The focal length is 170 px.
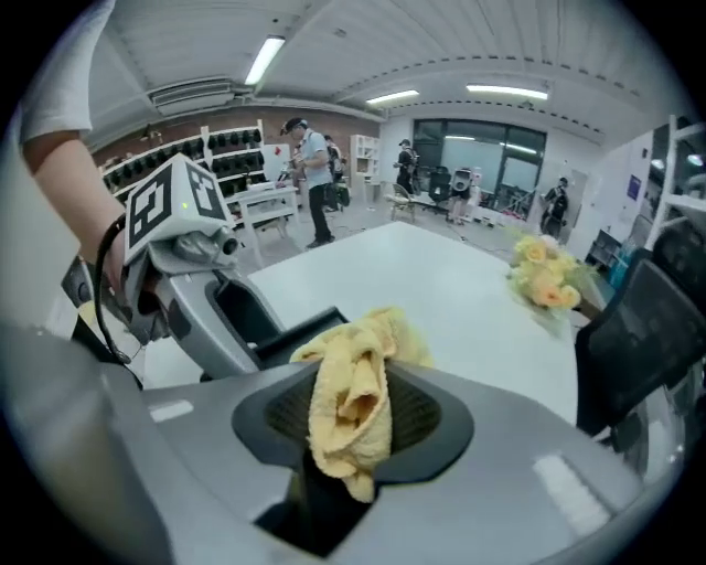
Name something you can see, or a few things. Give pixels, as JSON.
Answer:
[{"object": "cloth", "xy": [353, 387]}]

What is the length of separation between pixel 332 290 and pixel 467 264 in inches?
13.54

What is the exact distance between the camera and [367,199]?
4.334 metres

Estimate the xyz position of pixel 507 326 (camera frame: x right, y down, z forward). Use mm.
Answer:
(260, 86, 219)

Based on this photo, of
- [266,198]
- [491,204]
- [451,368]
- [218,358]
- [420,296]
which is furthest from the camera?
[491,204]

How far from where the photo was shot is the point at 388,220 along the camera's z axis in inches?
123.64

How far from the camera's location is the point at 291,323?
0.240 m

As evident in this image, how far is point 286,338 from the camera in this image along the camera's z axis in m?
0.125

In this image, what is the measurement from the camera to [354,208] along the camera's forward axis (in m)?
3.861

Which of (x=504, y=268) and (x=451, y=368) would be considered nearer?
(x=451, y=368)

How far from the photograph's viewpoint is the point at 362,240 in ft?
1.579

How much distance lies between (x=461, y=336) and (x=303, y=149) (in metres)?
2.014

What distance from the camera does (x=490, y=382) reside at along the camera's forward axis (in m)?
0.154

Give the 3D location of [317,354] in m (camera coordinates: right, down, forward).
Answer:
(-0.026, 0.050, 0.098)

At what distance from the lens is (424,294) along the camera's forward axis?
11.59 inches

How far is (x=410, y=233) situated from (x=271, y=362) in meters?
0.531

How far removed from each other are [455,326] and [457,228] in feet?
11.153

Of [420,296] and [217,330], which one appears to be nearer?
[217,330]
